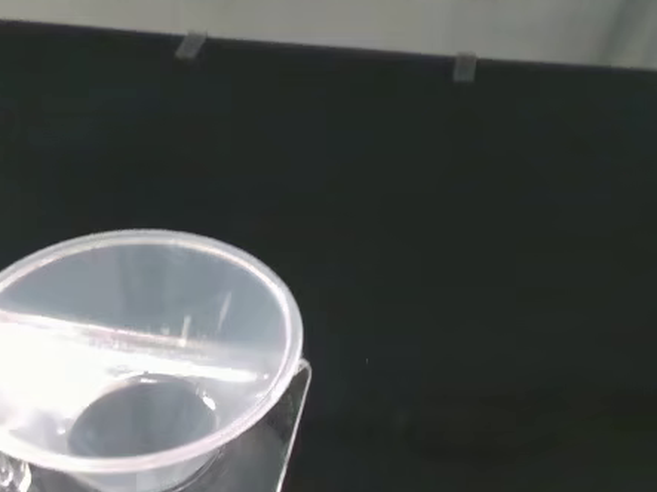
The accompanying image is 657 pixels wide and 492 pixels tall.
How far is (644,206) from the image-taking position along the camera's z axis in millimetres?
642

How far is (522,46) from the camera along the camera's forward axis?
1.17m

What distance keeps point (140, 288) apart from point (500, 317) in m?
0.33

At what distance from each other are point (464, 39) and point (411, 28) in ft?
0.23

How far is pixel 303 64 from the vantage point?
0.80 meters

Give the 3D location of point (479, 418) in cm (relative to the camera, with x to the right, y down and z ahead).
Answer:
(8.3, 9.5, 49.3)

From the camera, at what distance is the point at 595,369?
0.52 m

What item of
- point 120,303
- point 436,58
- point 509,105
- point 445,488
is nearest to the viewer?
point 120,303

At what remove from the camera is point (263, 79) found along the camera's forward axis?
783 mm

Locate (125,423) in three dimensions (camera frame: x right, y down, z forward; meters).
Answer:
(-0.057, 0.050, 0.253)

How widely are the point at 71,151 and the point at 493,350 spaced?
361mm

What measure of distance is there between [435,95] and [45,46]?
0.35 metres

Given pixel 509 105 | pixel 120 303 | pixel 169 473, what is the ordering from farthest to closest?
1. pixel 509 105
2. pixel 120 303
3. pixel 169 473

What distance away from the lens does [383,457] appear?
473 mm

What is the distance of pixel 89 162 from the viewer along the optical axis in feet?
2.25

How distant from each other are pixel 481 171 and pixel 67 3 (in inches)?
26.00

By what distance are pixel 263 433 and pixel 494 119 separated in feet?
1.71

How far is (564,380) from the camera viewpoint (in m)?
0.52

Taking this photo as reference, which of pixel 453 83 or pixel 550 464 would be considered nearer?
pixel 550 464

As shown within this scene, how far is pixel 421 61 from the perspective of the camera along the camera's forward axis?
80.7 centimetres

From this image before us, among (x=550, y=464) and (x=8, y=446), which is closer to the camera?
(x=8, y=446)

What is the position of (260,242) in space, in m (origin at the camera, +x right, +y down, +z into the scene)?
(-0.046, -0.003, 0.611)

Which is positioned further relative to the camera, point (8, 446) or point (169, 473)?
point (169, 473)
